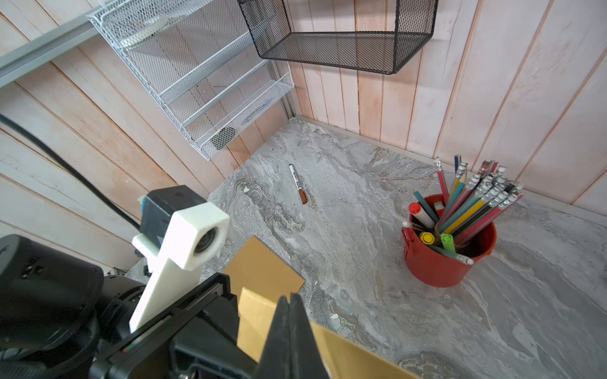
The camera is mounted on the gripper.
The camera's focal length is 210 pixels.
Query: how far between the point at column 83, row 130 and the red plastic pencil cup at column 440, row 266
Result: 0.705 meters.
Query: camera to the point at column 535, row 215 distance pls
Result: 0.365 meters.
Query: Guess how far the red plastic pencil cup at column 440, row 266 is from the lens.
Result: 0.295 meters.
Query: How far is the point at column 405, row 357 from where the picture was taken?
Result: 0.314 meters.
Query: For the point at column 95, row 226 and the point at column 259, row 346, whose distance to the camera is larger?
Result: The point at column 95, row 226.
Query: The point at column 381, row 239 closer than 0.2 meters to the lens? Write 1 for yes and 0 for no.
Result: 0
